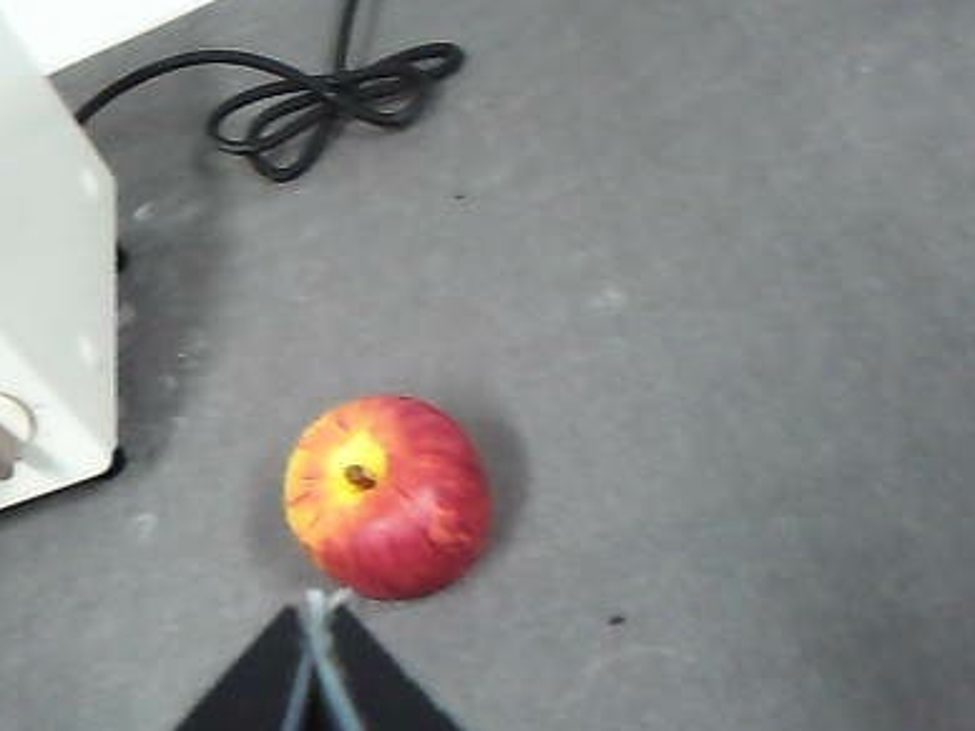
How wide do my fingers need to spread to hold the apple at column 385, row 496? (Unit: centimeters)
7.6
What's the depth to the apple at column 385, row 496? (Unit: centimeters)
39.1
